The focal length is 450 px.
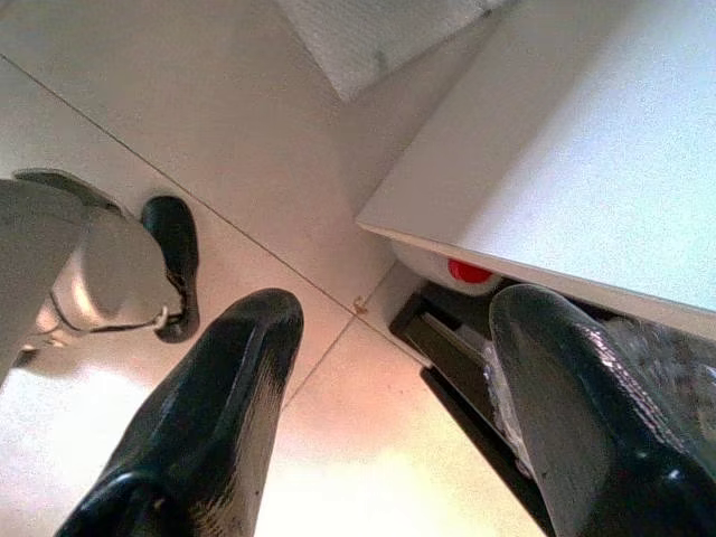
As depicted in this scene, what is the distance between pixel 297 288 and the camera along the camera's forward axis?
2.186ft

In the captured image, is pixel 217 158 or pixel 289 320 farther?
pixel 217 158

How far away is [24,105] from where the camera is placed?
52.5cm

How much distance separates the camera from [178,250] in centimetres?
57.5

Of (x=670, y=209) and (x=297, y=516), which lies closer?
(x=670, y=209)

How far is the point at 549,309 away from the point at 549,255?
169 mm

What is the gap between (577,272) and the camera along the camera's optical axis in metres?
0.21

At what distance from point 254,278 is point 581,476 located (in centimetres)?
60.8

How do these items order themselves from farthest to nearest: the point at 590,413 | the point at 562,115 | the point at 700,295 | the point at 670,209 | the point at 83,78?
the point at 83,78 > the point at 562,115 > the point at 670,209 > the point at 700,295 > the point at 590,413

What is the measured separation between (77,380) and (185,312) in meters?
0.17

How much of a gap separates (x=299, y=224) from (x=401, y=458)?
0.43 meters

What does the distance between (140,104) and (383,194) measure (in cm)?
31.8

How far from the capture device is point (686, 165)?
189 mm

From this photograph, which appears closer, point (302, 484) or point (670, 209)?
point (670, 209)

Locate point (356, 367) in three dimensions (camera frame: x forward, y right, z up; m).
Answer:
(0.707, -0.001, -0.163)

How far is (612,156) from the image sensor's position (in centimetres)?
23.4

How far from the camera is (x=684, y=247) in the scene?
16.8cm

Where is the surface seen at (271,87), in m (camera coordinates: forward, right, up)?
(0.569, -0.110, 0.227)

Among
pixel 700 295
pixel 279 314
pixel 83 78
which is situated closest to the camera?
pixel 279 314

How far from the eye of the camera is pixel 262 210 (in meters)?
0.61

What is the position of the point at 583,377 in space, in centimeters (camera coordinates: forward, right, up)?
(6.6, 3.3, -1.7)

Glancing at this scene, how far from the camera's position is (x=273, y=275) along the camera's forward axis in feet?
2.14

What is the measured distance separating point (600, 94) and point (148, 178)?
51.3 centimetres
